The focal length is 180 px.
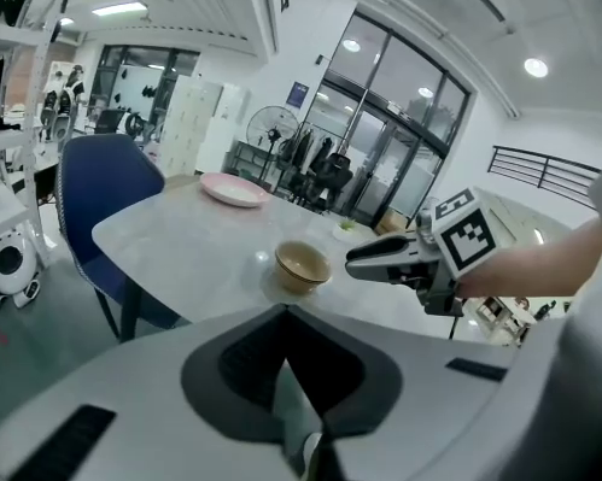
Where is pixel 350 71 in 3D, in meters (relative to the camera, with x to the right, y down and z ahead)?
(1.121, -3.448, 2.808)

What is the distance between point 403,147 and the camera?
3.693 metres

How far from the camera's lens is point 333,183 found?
99.61 inches

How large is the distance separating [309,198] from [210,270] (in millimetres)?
2452

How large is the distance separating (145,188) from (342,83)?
4.102 metres

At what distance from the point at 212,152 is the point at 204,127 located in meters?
0.495

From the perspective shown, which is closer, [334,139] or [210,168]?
[210,168]

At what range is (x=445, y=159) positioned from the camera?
378.6cm

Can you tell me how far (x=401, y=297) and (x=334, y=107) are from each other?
3965mm

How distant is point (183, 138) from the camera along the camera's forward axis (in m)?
2.536

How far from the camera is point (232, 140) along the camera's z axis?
8.735 feet

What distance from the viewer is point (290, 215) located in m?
0.669

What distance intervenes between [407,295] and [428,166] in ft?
16.242

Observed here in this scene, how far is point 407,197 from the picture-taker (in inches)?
167.82

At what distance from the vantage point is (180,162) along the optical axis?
2.725m

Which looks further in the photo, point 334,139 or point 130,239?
point 334,139

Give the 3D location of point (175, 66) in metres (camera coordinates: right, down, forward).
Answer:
(-2.614, -3.640, 2.281)

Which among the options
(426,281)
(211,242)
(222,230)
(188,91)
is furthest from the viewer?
(188,91)

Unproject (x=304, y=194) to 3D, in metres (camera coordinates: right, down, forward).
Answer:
(0.061, -0.701, 2.730)

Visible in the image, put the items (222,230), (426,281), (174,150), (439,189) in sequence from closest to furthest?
1. (426,281)
2. (222,230)
3. (174,150)
4. (439,189)

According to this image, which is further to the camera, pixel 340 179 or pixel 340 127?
pixel 340 127

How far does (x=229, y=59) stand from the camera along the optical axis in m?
2.263

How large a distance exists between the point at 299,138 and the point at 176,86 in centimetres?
250.0
